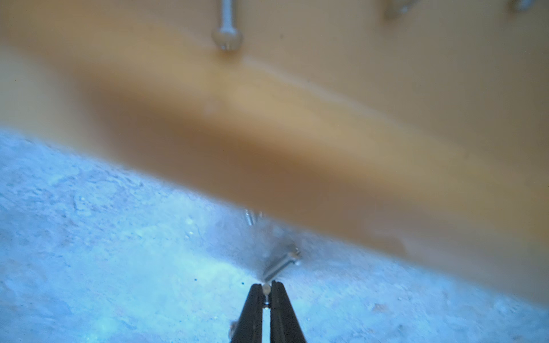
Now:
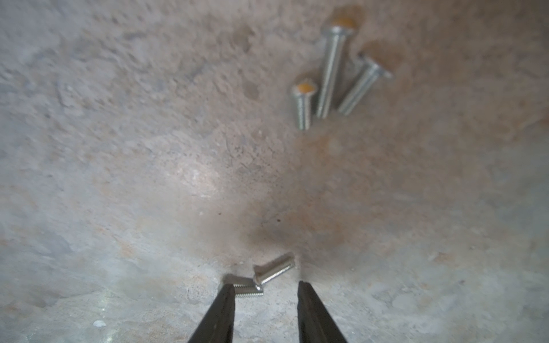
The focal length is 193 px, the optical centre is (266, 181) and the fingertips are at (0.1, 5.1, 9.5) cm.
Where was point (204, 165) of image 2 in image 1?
[181, 245]
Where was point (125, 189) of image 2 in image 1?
[120, 264]
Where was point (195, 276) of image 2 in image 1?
[177, 330]
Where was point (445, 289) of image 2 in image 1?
[388, 333]
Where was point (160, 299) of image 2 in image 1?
out of view
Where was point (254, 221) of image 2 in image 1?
[223, 284]
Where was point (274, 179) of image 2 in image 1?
[235, 254]
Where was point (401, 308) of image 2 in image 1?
out of view
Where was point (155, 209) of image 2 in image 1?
[143, 278]
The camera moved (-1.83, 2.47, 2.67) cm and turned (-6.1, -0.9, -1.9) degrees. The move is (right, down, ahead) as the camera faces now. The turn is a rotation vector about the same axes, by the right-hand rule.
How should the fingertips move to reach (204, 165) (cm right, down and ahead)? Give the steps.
Match in image 1: (181, 245)
Lens distortion: small, but non-square pixels can throw off triangulation
Depth ≈ 7.6 cm
Right of the camera = (x - centre x) * depth / focal length = (204 - 266) * 7.6 / 193 = -2.4 cm
Down from the camera = (y - centre y) * depth / focal length = (165 - 181) * 7.6 / 193 = -0.6 cm
From the fingertips = (right, down, depth) - fingertips = (-2.4, -0.6, 7.6) - (0.1, 5.1, 9.5) = (-2.5, -5.7, -1.9) cm
Between the fingers? no
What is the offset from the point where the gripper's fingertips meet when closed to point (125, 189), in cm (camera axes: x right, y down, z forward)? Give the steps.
Match in image 1: (120, 264)
Lens distortion: small, but non-square pixels can throw off triangulation
Depth ≈ 8.2 cm
Right of the camera = (x - centre x) * depth / focal length = (125 - 266) * 8.2 / 193 = -6.0 cm
Down from the camera = (y - centre y) * depth / focal length = (189 - 181) * 8.2 / 193 = 0.3 cm
From the fingertips = (right, down, depth) - fingertips = (-6.0, 0.3, 8.2) - (0.1, 5.1, 9.5) = (-6.1, -4.8, -1.3) cm
Between the fingers? no
